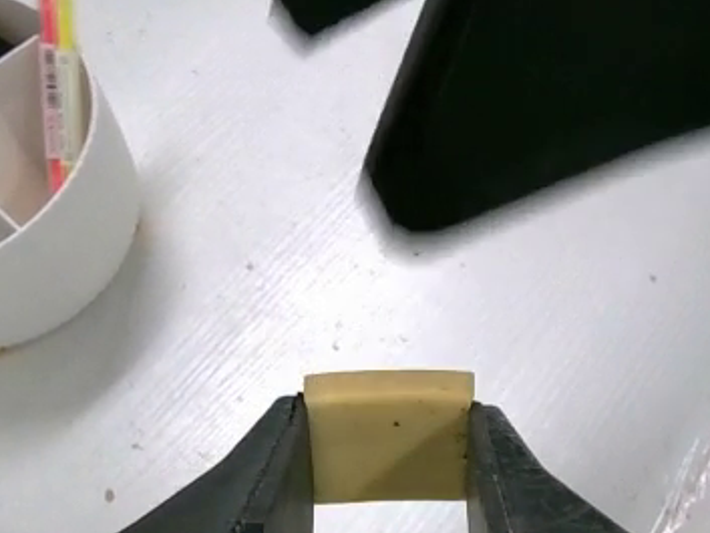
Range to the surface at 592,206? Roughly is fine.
About 0.42m

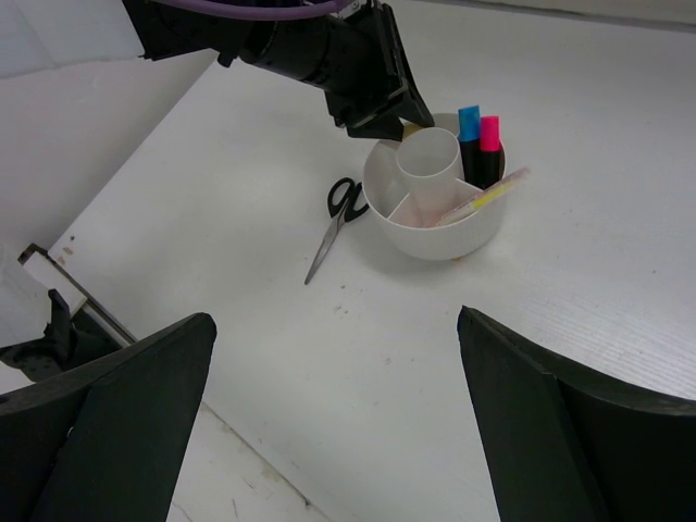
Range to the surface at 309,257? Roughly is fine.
About 0.56m

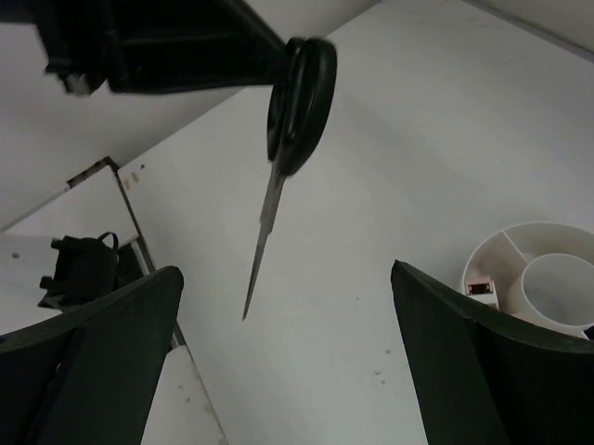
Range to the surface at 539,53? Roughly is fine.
About 0.56m

